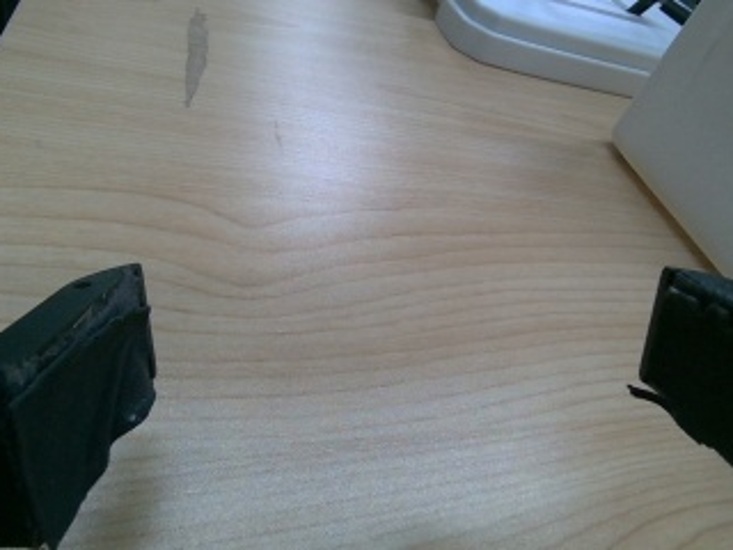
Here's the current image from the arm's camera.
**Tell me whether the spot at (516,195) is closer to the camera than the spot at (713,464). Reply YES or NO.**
NO

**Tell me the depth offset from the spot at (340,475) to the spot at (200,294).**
about 0.021 m

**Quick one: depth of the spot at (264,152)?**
about 0.181 m

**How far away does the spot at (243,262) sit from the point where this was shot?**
about 0.143 m

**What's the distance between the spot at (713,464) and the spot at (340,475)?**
about 0.112 m

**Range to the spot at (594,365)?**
about 0.159 m

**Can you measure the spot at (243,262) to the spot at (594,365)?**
about 0.113 m

